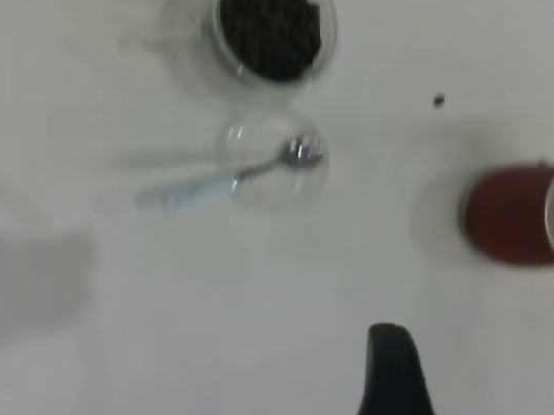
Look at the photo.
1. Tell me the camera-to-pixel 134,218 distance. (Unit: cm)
approximately 44.5cm
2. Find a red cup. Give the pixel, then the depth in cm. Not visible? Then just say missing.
509,216, 50.1cm
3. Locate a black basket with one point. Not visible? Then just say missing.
missing
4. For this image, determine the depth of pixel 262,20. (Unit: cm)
approximately 41.0cm
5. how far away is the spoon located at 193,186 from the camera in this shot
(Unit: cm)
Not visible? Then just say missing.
approximately 46.2cm
